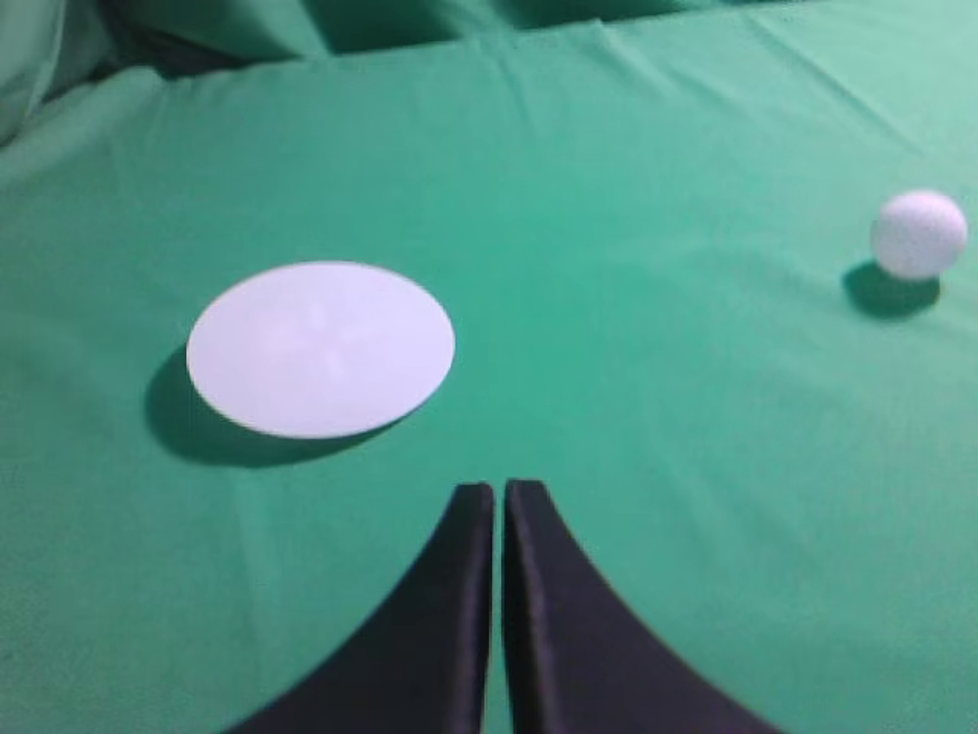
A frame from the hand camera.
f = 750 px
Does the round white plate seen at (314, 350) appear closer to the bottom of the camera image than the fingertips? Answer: no
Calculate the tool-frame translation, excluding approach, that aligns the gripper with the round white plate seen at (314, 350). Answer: left: 8 cm, down: 5 cm
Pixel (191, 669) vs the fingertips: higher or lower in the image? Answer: lower
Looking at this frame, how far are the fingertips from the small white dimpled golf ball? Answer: roughly 30 cm
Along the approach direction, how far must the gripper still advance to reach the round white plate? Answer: roughly 22 cm
